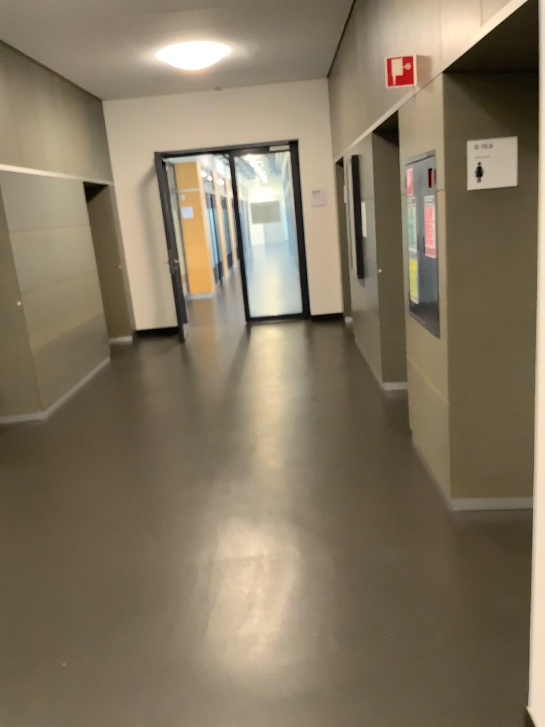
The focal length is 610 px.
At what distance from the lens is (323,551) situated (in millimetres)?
2875

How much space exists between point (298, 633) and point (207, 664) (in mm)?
357

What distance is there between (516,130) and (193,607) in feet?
8.07

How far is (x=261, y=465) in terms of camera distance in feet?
12.7

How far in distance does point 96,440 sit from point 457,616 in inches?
120

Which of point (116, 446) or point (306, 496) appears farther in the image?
point (116, 446)

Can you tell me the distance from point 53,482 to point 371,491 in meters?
2.01

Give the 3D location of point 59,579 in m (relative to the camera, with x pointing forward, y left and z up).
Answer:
(2.83, 0.98, -1.03)

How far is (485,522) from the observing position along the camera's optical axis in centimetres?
300

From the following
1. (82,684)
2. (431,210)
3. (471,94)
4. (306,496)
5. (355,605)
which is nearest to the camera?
(82,684)

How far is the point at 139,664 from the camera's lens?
2.25 meters

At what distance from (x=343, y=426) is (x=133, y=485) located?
1.56m

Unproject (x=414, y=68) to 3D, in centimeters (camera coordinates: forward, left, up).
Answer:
(293, -68, 137)

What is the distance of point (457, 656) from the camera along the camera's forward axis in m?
2.14

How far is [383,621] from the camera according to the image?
92.5 inches

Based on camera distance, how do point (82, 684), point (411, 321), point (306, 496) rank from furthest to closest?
1. point (411, 321)
2. point (306, 496)
3. point (82, 684)

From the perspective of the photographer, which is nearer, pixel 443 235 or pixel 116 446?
pixel 443 235

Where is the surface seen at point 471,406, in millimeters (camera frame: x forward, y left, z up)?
(2986, -974, -246)

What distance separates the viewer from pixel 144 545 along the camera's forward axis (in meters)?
3.06

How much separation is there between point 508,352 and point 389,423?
1.65 metres

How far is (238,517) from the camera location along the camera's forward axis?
3.26 m

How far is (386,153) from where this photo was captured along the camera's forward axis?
15.3ft
